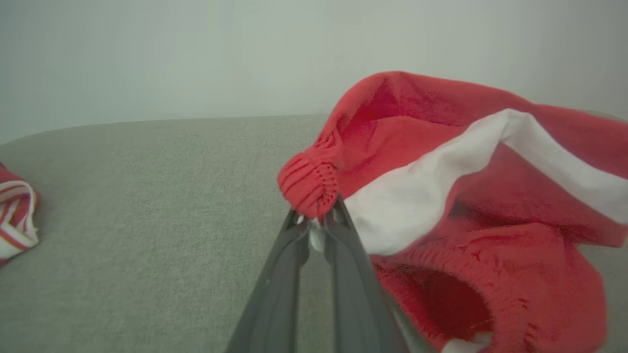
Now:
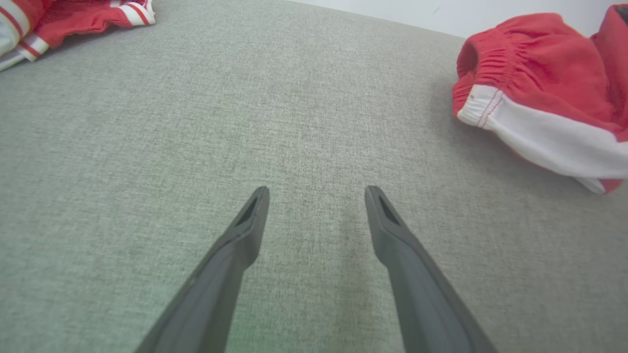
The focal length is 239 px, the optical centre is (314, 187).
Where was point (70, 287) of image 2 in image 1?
out of view
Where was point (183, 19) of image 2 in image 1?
[78, 221]
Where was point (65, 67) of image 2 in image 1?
out of view
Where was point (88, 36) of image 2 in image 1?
out of view
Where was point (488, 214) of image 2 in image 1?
out of view
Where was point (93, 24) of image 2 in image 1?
out of view
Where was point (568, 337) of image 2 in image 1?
out of view
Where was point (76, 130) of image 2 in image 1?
out of view
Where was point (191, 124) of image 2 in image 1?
out of view
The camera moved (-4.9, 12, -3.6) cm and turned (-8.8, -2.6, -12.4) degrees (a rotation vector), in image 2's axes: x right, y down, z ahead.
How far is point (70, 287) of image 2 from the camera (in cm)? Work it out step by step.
In image 1: out of view, so can't triangulate
Depth ~ 9.5 cm
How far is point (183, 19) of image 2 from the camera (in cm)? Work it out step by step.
In image 1: (78, 221)
Lens distortion: too large to triangulate
Depth ~ 21.9 cm
